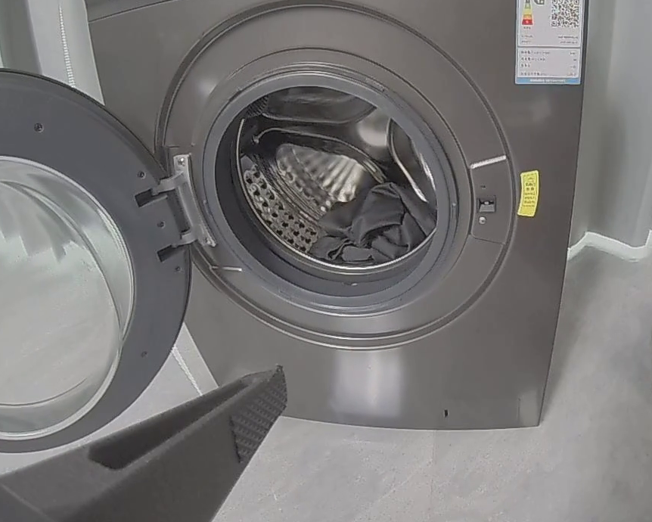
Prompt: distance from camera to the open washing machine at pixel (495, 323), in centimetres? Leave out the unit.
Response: 50.0

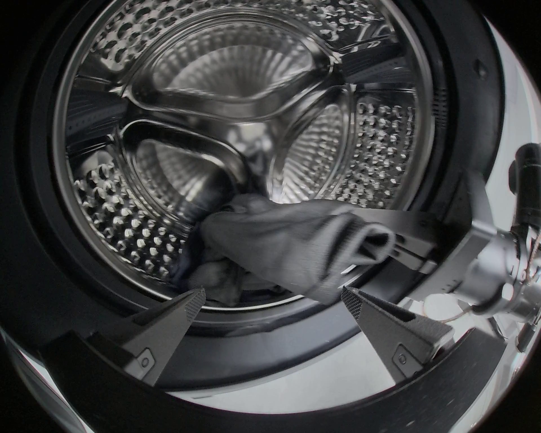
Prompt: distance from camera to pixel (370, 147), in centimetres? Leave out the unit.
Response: 26.8

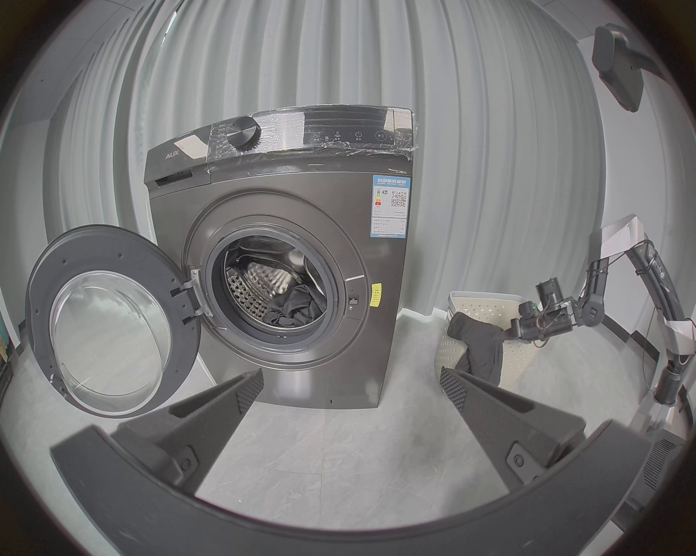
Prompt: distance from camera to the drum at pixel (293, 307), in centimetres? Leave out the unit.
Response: 54.3

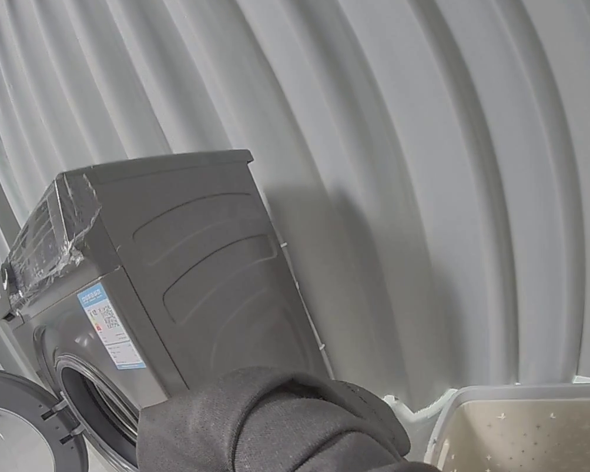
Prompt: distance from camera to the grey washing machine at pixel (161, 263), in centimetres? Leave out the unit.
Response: 35.8

